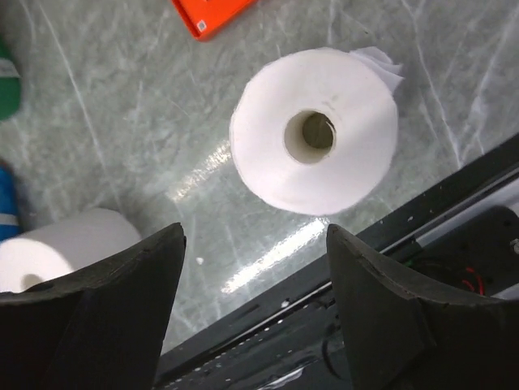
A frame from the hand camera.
(1) With a barrier placed midway between the white paper towel roll @ 303,175 and the orange razor package @ 204,16, which side of it in the image, right or left, would the arm reach to grab the orange razor package @ 204,16?
Solution: left
(2) If the white paper towel roll @ 303,175 is ranked as less distant from the camera than the green roll @ 15,95, is that ranking correct or wrong?
Solution: correct
(3) Annotating this image, I draw a line starting at the gripper and ending at the green roll @ 15,95. Does it head left or right?
Solution: left
(4) Which side of the orange razor package @ 204,16 is the midpoint between the green roll @ 15,95 and the orange razor package @ 204,16, left or right?
Solution: left
(5) If the two were slid sideways, each keeping its distance from the camera, until they overlapped in the picture, which of the green roll @ 15,95 or the white paper towel roll @ 303,175 would be on top?
Solution: the white paper towel roll
